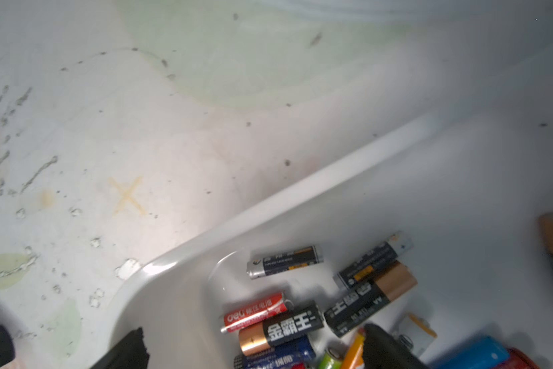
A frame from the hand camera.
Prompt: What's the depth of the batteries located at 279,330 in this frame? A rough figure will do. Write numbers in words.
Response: one hundred twenty-eight millimetres

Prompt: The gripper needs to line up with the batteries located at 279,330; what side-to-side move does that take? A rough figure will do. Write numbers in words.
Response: eighteen millimetres right

